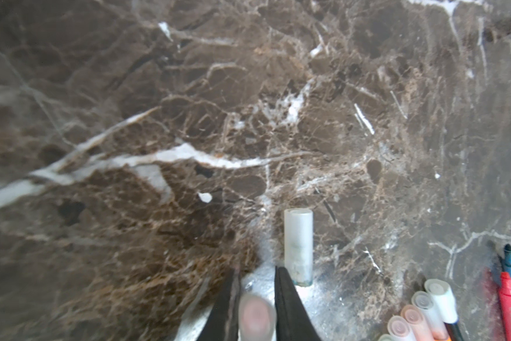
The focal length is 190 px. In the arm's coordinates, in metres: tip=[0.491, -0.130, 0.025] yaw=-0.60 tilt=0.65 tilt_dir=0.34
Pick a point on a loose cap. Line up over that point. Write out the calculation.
Loose cap: pixel (299, 244)
Going straight down, the gripper lands at: (251, 271)
Gap right in the image ≈ 0.022 m
Gap up in the image ≈ 0.014 m
Image right, in the arm's axes = (cos(yaw), sin(yaw)) = (cos(-0.60), sin(-0.60)) = (0.825, -0.565)
Image up, in the arm's axes = (-sin(yaw), cos(yaw)) = (0.565, 0.825)
Move = gap right × image right + gap up × image up = 0.022 × (0.825, -0.565) + 0.014 × (0.565, 0.825) = (0.026, -0.001) m
Goal = tip + move = (0.491, -0.130) + (0.026, -0.001) = (0.517, -0.131) m
Distance to move = √(0.026² + (-0.001)²) = 0.026 m
Lined up before moving (within 0.02 m)? 0.026 ≥ 0.02, so no
